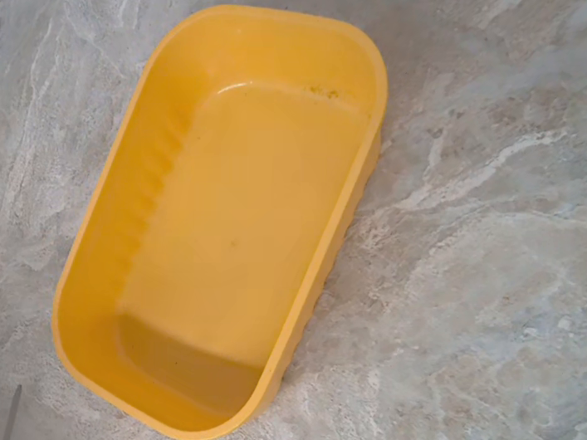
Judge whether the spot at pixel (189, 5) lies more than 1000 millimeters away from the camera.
No.
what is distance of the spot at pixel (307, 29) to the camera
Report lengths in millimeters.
I'd estimate 379 millimeters.
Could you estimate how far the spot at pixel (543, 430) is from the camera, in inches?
I'd estimate 13 inches.
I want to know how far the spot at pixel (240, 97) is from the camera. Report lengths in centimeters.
Roughly 45 centimeters.
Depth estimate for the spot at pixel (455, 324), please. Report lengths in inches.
14 inches or so.
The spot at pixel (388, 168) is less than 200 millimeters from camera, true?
No.
